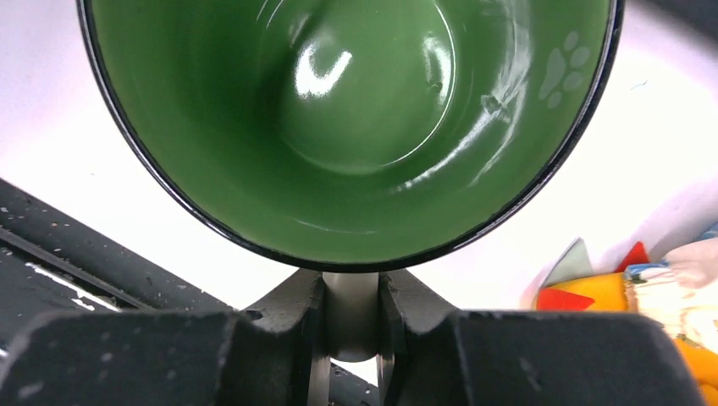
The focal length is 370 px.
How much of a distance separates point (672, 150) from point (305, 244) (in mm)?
334

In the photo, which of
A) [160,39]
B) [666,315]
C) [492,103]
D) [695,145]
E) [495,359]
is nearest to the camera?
[495,359]

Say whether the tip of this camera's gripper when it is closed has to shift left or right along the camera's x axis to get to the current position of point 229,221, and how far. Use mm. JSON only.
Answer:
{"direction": "left", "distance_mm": 26}

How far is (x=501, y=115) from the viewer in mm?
110

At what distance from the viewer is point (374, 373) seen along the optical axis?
28.7 cm

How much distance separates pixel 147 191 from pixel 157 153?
199mm

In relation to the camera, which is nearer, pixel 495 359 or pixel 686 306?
pixel 495 359

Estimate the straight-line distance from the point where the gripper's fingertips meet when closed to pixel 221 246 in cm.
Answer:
14.5

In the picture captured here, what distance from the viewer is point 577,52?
0.270 ft

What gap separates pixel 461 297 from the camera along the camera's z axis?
0.935 ft

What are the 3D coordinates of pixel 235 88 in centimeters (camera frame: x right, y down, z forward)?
(-3.9, -3.7, 11.7)

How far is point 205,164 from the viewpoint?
8.9cm

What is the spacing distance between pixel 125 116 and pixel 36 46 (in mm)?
235

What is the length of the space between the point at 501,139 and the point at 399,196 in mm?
36

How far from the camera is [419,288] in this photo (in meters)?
0.09

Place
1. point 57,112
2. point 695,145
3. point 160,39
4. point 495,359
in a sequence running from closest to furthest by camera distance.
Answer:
1. point 495,359
2. point 160,39
3. point 57,112
4. point 695,145

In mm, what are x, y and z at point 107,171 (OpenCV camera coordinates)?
(-167, -22, 243)

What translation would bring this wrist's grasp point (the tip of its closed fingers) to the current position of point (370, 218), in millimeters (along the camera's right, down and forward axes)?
(6, -12, -41)

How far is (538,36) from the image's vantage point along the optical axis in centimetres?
9.6

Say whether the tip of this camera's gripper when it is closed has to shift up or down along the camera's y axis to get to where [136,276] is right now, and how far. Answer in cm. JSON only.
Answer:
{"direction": "down", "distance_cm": 3.4}

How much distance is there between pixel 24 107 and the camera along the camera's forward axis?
23.2 cm

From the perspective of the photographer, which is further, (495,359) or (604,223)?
(604,223)

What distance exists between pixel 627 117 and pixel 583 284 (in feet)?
0.44

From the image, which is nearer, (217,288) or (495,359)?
(495,359)

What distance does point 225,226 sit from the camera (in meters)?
0.08

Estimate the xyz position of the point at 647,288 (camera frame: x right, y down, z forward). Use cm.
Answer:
(20.6, 6.0, 25.8)

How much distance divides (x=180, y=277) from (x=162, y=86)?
0.21 metres
